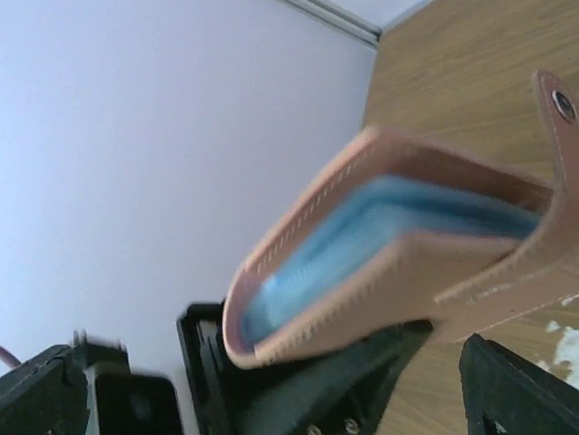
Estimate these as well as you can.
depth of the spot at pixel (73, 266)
26.6 inches from the camera.
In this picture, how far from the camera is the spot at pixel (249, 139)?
Estimated at 31.4 inches.
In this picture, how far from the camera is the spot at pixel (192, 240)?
About 29.6 inches from the camera.
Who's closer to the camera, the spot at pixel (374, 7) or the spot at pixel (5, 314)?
The spot at pixel (5, 314) is the nearer one.
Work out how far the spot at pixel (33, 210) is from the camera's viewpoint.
The depth is 25.8 inches.
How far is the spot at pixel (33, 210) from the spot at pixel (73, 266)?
Straight line: 3.8 inches.
